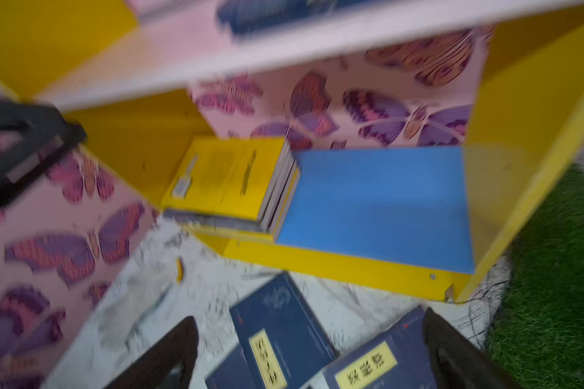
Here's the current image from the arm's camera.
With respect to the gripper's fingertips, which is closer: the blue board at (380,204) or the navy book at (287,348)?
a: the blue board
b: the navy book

a

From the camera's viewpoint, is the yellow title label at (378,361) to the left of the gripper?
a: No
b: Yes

a

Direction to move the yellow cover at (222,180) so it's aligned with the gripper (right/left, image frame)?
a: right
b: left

a

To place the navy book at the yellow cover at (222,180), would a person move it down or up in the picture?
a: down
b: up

b

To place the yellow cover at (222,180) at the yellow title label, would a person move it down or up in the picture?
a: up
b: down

b

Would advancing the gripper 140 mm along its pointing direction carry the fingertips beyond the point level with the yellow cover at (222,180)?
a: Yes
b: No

b

